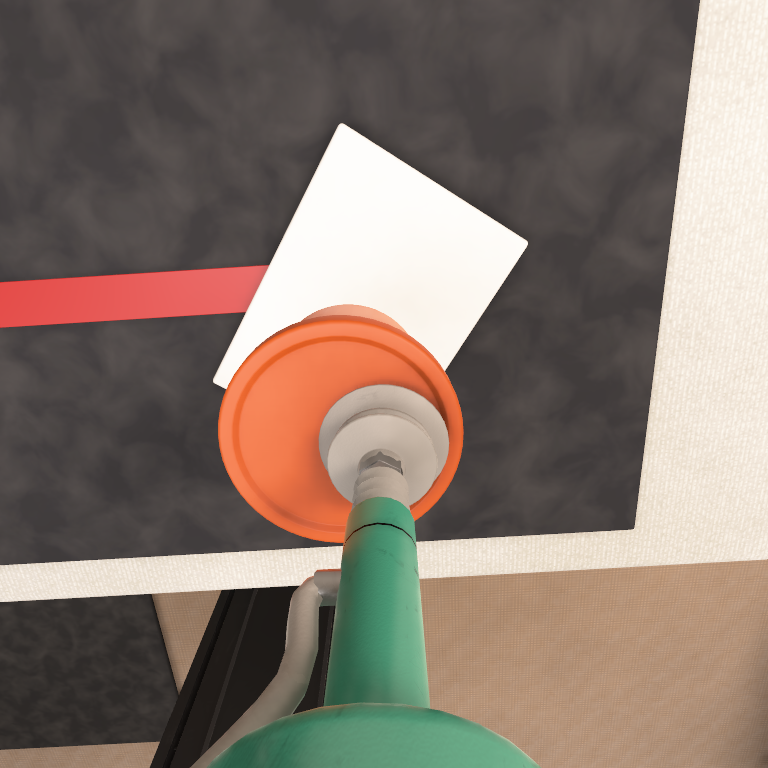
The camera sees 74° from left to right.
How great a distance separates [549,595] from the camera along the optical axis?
141.0cm

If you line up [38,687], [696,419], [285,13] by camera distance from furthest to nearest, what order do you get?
1. [38,687]
2. [696,419]
3. [285,13]

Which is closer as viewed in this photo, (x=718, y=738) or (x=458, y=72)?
(x=458, y=72)

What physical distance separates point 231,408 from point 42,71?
13.14 inches

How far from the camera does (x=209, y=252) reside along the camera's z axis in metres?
0.39

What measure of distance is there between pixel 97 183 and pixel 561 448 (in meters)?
0.42

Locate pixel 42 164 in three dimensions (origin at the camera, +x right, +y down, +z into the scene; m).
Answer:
(-0.244, -0.157, 0.365)

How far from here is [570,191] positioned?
373mm

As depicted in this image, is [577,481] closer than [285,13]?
No

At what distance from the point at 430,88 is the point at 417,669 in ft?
1.20

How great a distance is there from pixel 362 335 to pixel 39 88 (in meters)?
0.35

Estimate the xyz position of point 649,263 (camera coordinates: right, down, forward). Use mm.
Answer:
(204, -93, 392)

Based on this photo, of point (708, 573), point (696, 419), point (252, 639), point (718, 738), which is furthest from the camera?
point (718, 738)

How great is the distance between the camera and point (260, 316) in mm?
395

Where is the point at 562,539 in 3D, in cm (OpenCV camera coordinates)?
(17.0, 14.8, 48.4)

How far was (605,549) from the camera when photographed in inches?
19.23

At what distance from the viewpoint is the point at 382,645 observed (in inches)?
3.43

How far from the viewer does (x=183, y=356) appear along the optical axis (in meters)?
0.41

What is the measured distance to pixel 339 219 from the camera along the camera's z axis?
370mm

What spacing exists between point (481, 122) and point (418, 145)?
0.152 ft

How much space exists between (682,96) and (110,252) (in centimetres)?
42.7

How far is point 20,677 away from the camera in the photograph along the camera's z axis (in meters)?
1.48

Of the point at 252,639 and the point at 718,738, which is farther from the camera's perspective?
the point at 718,738
